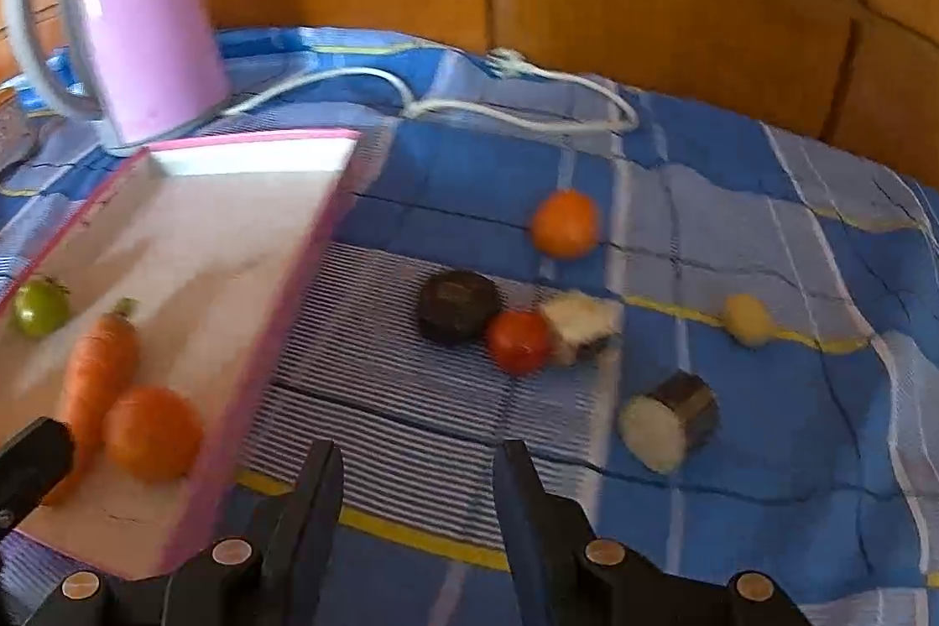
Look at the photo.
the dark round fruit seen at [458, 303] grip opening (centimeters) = 3.8
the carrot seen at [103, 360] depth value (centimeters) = 20.4
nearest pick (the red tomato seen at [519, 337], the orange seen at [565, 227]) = red tomato
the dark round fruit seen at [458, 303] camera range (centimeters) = 23.2
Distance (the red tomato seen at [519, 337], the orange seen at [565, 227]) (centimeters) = 8.5
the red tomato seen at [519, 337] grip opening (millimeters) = 27
